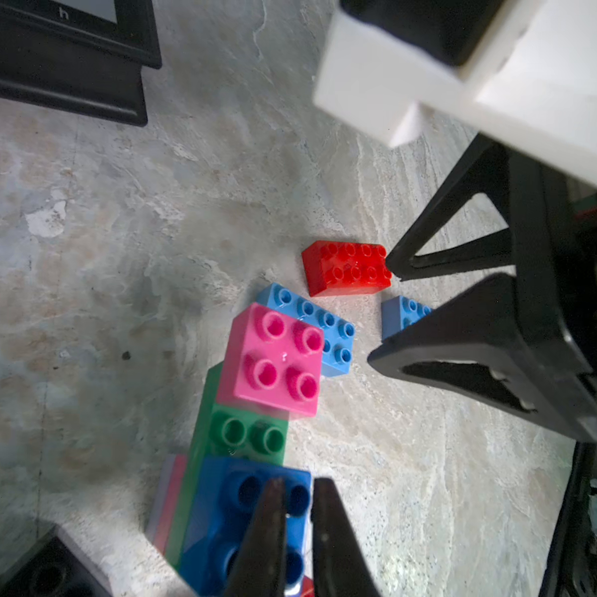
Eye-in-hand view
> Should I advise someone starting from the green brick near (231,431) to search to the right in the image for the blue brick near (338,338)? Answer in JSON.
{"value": "yes"}
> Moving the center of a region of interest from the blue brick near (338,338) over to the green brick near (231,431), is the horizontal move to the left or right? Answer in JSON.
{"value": "left"}
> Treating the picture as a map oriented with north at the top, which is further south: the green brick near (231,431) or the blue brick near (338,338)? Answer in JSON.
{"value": "the green brick"}
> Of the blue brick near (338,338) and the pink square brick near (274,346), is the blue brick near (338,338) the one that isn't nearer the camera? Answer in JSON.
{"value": "yes"}
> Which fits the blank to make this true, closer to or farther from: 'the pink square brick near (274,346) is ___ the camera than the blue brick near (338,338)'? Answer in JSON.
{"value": "closer to"}
